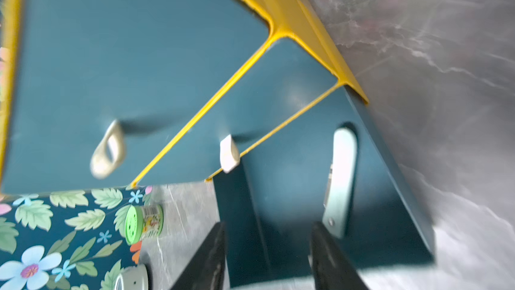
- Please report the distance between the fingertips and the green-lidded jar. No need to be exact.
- 43cm
